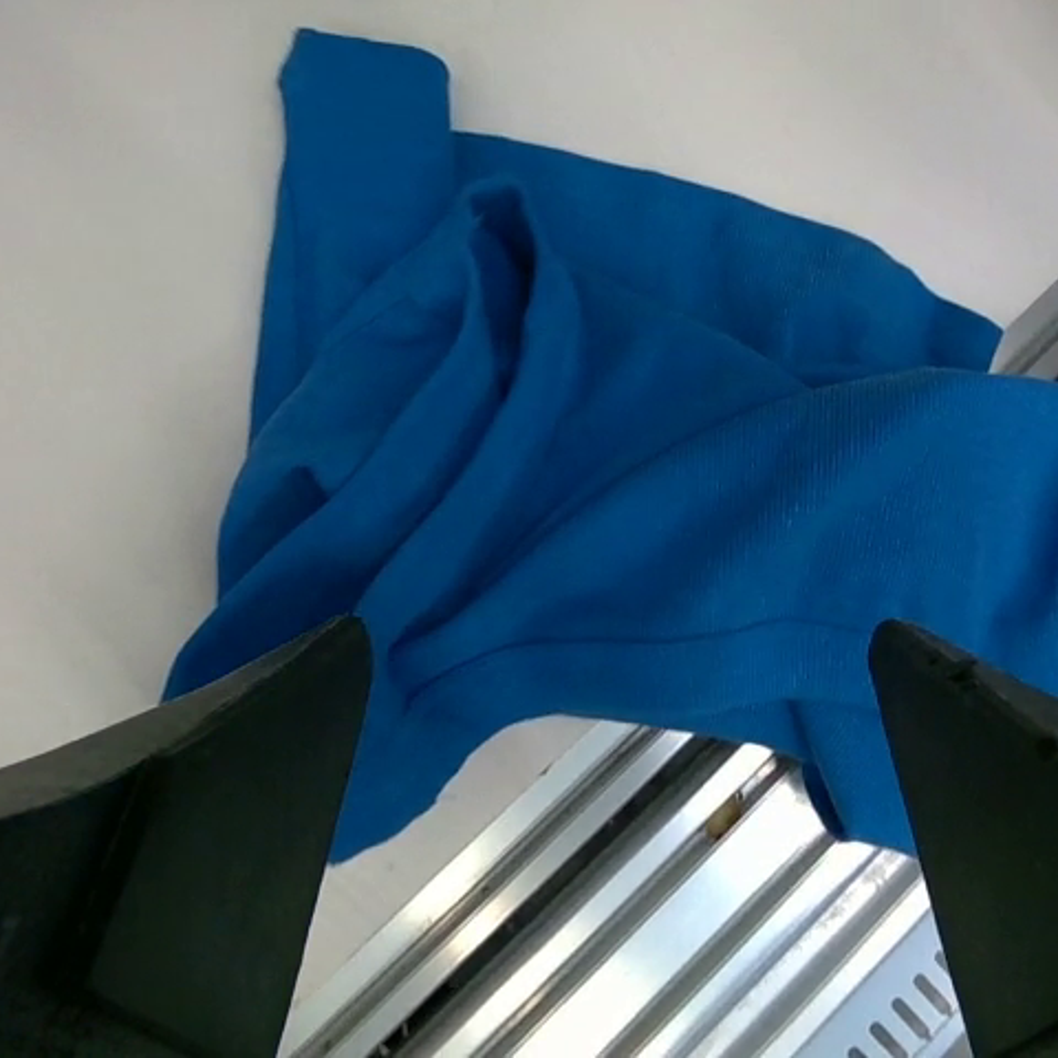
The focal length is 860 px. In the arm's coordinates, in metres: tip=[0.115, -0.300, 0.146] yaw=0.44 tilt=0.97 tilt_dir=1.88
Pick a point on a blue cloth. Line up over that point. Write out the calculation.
Blue cloth: at (622, 439)
Spot straight below the gripper: (569, 635)
Error right in the image ~ 0.016 m
Error up in the image ~ 0.059 m
Image right, in the arm's axes = (cos(yaw), sin(yaw)) = (cos(0.44), sin(0.44)) = (0.905, 0.426)
Image up, in the arm's axes = (-sin(yaw), cos(yaw)) = (-0.426, 0.905)
Move = error right * image right + error up * image up = 0.016 * (0.905, 0.426) + 0.059 * (-0.426, 0.905) = (-0.011, 0.060) m
Goal = tip + move = (0.115, -0.300) + (-0.011, 0.060) = (0.104, -0.240) m
Distance to move = sqrt((-0.011)**2 + 0.060**2) = 0.061 m
Lined up before the move (within 0.02 m)? 0.061 >= 0.02, so no
